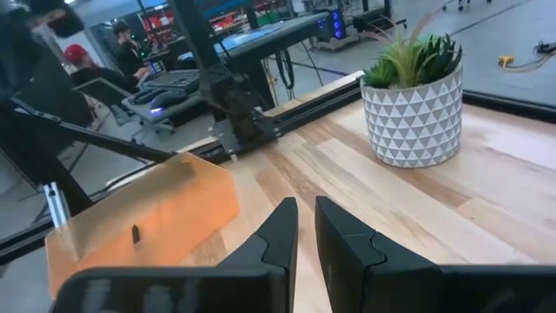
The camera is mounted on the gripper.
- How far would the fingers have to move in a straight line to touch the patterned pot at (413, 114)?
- 31.3 centimetres.
